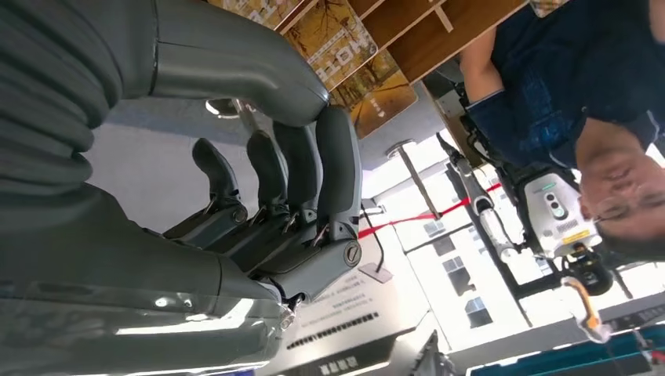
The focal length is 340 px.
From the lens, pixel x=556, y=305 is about 4.8 metres away.
